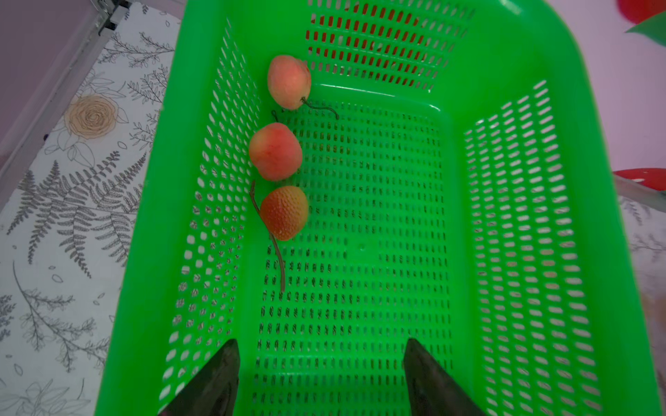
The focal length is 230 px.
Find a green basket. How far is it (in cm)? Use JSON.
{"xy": [461, 246], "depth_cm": 22.1}
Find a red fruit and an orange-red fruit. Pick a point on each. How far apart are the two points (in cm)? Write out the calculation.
Red fruit: pixel (290, 80), depth: about 19.5 cm
Orange-red fruit: pixel (283, 213), depth: about 17.2 cm
Gap across the image: about 10.5 cm
Depth gap = 19.5 - 17.2 = 2.3 cm
Distance = sqrt(gap across the image^2 + depth gap^2) = sqrt(10.5^2 + 2.3^2) = 10.7 cm
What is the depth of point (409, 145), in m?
0.238
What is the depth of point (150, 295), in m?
0.102
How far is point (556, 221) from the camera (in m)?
0.157
